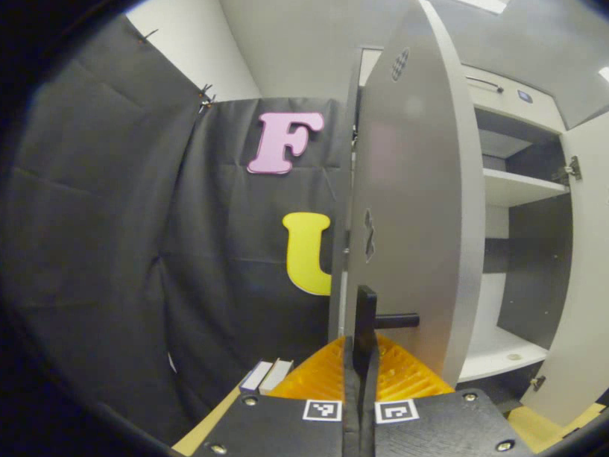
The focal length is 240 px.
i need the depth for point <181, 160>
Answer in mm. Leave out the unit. 826
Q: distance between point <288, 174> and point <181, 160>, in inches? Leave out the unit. 18.5
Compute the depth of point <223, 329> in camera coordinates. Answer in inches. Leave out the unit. 28.0
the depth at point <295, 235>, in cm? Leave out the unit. 69.4
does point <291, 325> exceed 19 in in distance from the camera Yes
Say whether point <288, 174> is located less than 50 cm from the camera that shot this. No
